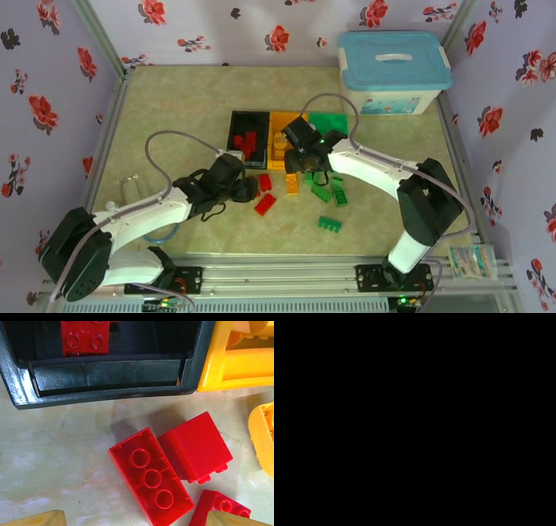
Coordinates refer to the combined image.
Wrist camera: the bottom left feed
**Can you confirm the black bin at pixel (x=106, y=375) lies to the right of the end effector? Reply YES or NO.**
NO

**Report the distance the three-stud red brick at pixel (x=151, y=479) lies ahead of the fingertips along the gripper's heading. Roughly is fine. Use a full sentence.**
In the gripper's forward direction, the gap from the tips to the three-stud red brick at pixel (x=151, y=479) measures 5 cm.

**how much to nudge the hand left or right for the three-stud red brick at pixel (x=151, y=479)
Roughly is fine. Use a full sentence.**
To line the gripper up with the three-stud red brick at pixel (x=151, y=479), it needs to move 1 cm right.

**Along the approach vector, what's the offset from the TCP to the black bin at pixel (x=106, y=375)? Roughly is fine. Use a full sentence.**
The axial distance from the jaws to the black bin at pixel (x=106, y=375) is 6 cm.

